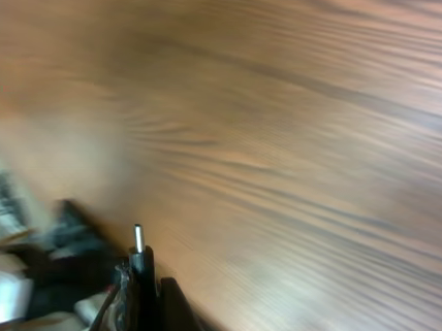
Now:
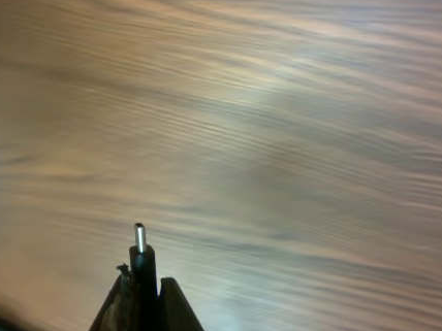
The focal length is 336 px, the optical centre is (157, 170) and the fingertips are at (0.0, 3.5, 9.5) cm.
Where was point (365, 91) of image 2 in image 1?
out of view
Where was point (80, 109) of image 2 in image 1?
[276, 105]
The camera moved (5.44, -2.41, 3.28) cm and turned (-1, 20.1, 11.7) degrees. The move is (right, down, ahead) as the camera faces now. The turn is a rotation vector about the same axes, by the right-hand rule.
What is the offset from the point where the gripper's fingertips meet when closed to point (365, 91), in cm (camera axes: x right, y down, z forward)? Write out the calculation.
In image 1: out of view, so can't triangulate
Depth: about 23.3 cm
Right of the camera: about 14.6 cm
Down from the camera: about -5.6 cm
From the fingertips = (right, down, depth) - fingertips = (14.6, -5.6, 23.3) - (0.0, 3.5, 9.5) = (14.6, -9.1, 13.8) cm
Between the fingers? no
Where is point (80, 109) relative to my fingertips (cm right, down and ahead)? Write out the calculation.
In image 1: (276, 105)
Lens distortion: small
Without the rotation = (276, 105) rotated by (1, -20.1, -11.7) degrees = (139, 92)
Shift in x = 139 - 80 = 59 px
Pixels from centre = 139 - 157 = -18 px
Depth = (focal length * move right - pixels from centre * move ahead) / shift = (336 * 5.44 - (-18) * 3.28) / 59 = (1827.84 - (-59.04)) / 59 = 1886.88 / 59 = 32.0 cm
Right of the camera = (x - centre x) * depth / focal length = (80 - 157) * 32.0 / 336 = -7.3 cm
Down from the camera = (y - centre y) * depth / focal length = (109 - 170) * 32.0 / 336 = -5.8 cm
From the fingertips = (right, down, depth) - fingertips = (-7.3, -5.8, 32.0) - (0.0, 3.5, 9.5) = (-7.3, -9.3, 22.5) cm
Between the fingers? no
